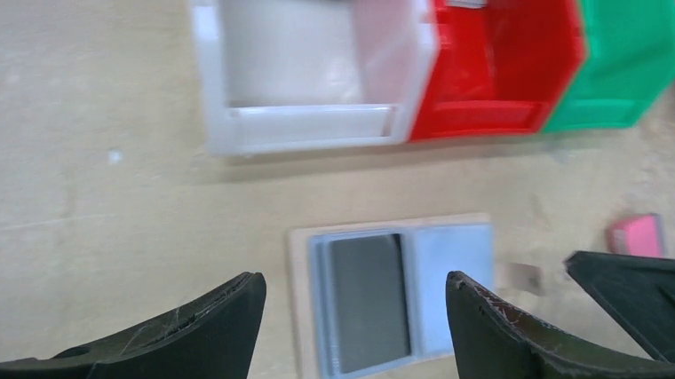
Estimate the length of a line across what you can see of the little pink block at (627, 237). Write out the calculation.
Physical size ≈ 5.4 cm
Opposite edges: (607, 240), (662, 234)
Size in pixels = sqrt((662 - 607)^2 + (240 - 234)^2) = 55 px
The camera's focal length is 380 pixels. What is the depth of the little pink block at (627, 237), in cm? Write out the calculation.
Distance = focal length * physical size / size in pixels = 380 * 5.4 / 55 = 37.3 cm
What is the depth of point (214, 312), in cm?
10.0
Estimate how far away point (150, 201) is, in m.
0.21
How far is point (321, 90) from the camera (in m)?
0.26
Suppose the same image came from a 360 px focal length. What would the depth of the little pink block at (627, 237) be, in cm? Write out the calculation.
Distance = focal length * physical size / size in pixels = 360 * 5.4 / 55 = 35.3 cm
